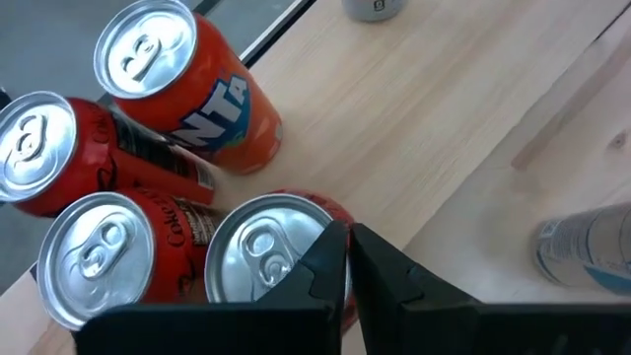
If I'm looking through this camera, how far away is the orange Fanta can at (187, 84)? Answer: The depth is 14.5 cm.
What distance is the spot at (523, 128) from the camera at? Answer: That's 26.7 cm.
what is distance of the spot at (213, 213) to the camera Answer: Its depth is about 18.2 cm.
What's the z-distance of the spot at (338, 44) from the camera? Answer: The camera is 26.7 cm from the spot at (338, 44).
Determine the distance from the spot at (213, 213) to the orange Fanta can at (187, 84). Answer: Straight line: 7.3 cm.
